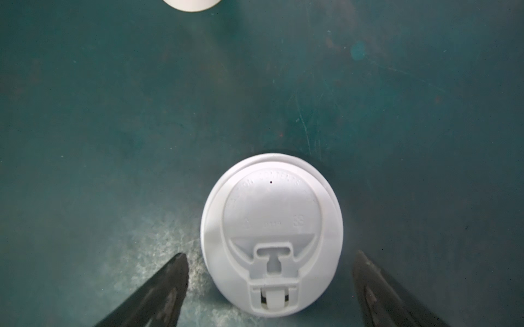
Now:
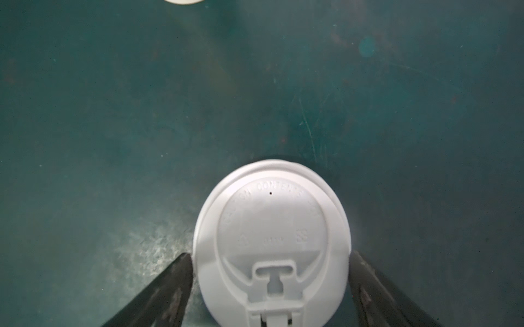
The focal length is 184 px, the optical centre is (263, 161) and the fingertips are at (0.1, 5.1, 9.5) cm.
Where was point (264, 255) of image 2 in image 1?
[265, 238]
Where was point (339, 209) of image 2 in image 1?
[332, 197]
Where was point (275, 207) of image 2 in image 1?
[275, 195]
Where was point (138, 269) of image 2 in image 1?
[149, 250]
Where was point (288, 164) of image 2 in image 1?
[286, 157]
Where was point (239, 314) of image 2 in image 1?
[242, 287]
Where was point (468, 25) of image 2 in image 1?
[451, 32]
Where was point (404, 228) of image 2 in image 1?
[392, 215]
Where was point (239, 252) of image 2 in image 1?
[242, 234]
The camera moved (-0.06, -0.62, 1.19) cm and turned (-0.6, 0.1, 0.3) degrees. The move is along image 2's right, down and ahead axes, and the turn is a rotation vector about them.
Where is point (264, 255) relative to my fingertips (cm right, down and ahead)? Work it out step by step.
Match in image 1: (265, 238)
Lens distortion: small
Corrected for the turn = (265, 238) rotated by (0.6, -0.1, -0.3) degrees = (265, 236)
Disparity in y = 236 - 255 = -19 px
Pixels from centre = 236 - 161 = 75 px
Depth = (focal length * move down - pixels from centre * move ahead) / disparity = (184 * (-0.62) - 75 * 1.19) / (-19) = (-114.08 - 89.25) / (-19) = -203.33 / (-19) = 10.7 cm
Right of the camera ≈ 0.1 cm
Down from the camera ≈ 5.2 cm
Offset = (right, down, depth) - fingertips = (0.1, 5.2, 10.7) - (0.1, 5.1, 9.5) = (0.0, 0.1, 1.2) cm
Between the fingers? maybe
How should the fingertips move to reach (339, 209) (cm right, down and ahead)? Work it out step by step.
Match in image 1: (332, 197)
Lens distortion: small
Corrected for the turn = (332, 197) rotated by (0.6, -0.1, -0.3) degrees = (332, 195)
Disparity in y = 195 - 209 = -14 px
Pixels from centre = 195 - 161 = 34 px
Depth = (focal length * move down - pixels from centre * move ahead) / disparity = (184 * (-0.62) - 34 * 1.19) / (-14) = (-114.08 - 40.46) / (-14) = -154.54 / (-14) = 11.0 cm
Right of the camera ≈ 4.5 cm
Down from the camera ≈ 2.7 cm
Offset = (right, down, depth) - fingertips = (4.5, 2.7, 11.0) - (0.1, 5.1, 9.5) = (4.4, -2.4, 1.5) cm
Between the fingers? no
